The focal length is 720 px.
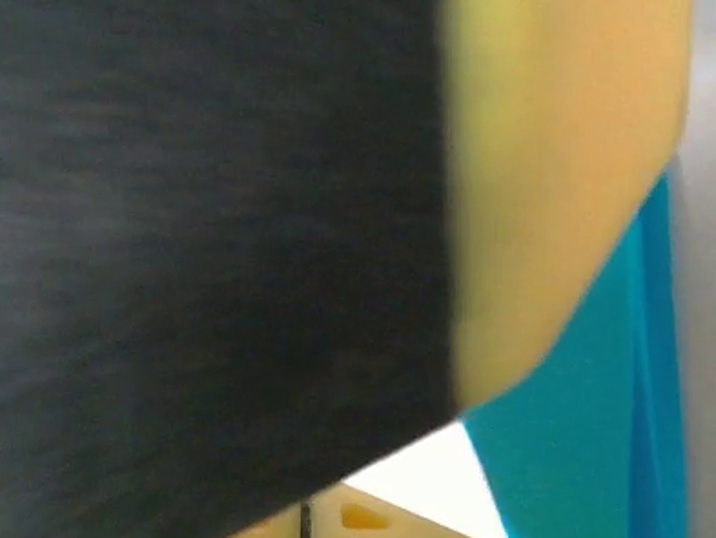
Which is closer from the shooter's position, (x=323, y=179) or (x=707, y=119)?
(x=323, y=179)

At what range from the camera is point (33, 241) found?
33 millimetres

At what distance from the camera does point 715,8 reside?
0.260 feet

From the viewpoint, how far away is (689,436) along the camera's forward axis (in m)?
0.089

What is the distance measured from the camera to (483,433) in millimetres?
107

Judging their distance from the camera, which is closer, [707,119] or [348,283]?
[348,283]

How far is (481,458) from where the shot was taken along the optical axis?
108 millimetres

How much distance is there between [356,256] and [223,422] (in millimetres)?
11

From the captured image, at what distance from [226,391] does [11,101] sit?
0.018m

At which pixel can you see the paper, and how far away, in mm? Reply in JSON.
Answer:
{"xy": [439, 482], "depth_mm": 115}

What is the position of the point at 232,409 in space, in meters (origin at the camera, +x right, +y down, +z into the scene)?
(-0.007, 0.007, 0.037)

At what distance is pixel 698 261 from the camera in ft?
0.279

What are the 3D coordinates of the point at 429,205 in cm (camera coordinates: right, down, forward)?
(0.3, -0.3, 3.5)

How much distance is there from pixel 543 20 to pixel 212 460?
2.9 centimetres

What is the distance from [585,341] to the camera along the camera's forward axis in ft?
0.308

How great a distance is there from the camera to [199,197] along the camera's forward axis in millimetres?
34

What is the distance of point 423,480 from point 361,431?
83mm
